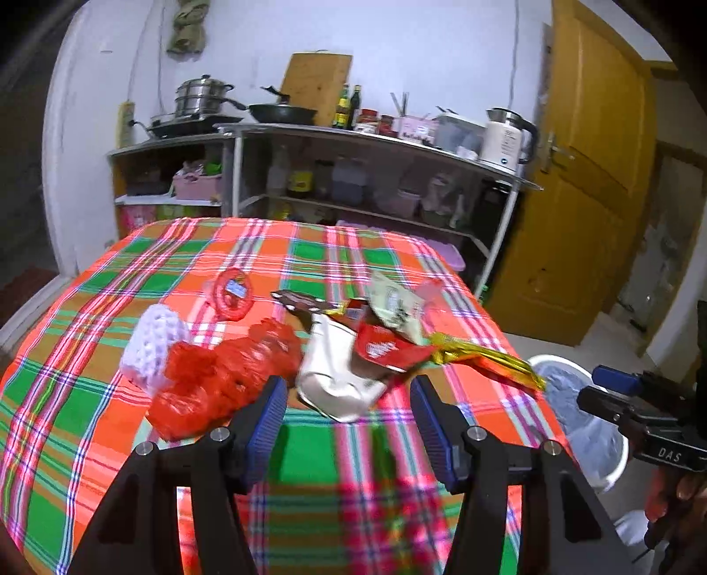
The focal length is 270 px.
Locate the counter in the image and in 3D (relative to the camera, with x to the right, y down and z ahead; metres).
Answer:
(133,398), at (-0.166, 0.068, 0.150)

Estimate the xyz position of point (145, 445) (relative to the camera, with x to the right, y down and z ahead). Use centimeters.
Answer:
(-6.6, 4.4, 6.0)

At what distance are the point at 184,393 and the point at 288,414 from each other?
7.5 centimetres

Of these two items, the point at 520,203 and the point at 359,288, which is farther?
the point at 520,203

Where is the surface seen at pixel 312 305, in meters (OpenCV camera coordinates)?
(-0.037, -0.004, 0.267)

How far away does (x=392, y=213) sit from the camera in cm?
115.0

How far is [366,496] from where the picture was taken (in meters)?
0.137

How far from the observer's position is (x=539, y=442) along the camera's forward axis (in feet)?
0.579

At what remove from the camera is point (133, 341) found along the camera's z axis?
137mm

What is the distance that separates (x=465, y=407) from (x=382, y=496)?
0.354 feet

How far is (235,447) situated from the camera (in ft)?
0.229

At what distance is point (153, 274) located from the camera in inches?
11.35

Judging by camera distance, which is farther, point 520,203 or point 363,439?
point 520,203

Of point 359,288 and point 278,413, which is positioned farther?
point 359,288

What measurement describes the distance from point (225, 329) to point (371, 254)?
0.265 meters

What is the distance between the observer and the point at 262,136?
3.231 ft

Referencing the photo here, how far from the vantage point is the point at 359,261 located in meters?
0.398

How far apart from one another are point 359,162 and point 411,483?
1181mm
